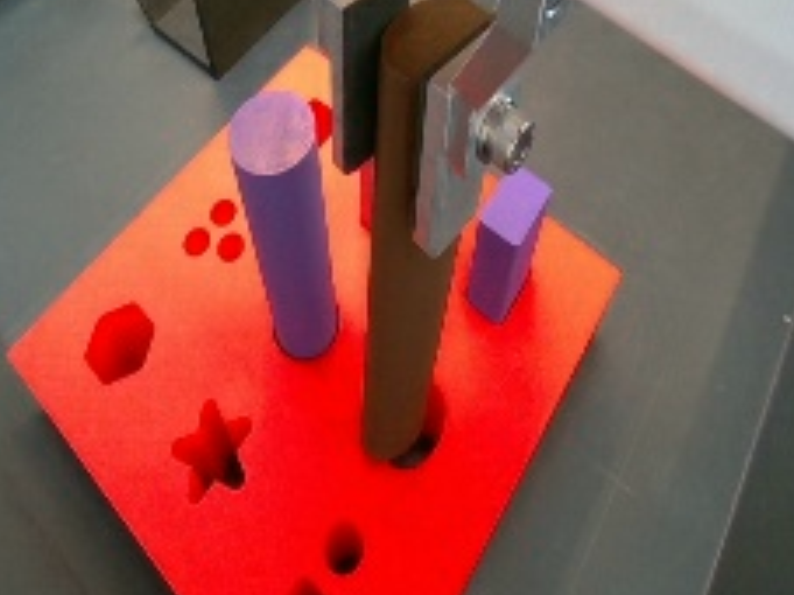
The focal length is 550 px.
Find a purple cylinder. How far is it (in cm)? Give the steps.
Pixel: (274, 148)
Edge pixels: (252, 230), (321, 220)
Size in pixels = √((321 − 252)² + (230 − 220)²) = 70 px
Physical size ≈ 2.7 cm
Depth = focal length × physical size ÷ size in pixels = 550 × 2.7 ÷ 70 = 21.2 cm
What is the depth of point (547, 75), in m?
0.428
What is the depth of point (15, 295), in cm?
35.5
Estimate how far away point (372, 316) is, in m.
0.184
